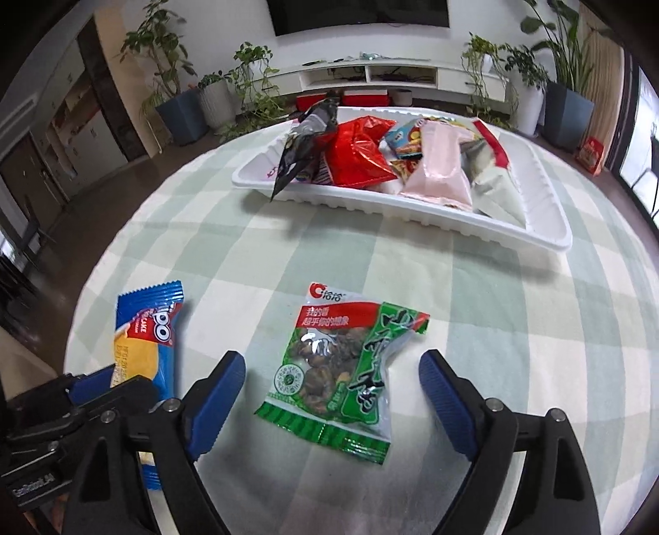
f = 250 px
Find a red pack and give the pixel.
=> (358, 152)
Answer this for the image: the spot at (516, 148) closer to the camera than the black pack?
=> no
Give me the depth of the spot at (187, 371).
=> 13.3 cm
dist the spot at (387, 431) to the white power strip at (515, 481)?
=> not visible
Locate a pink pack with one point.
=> (441, 173)
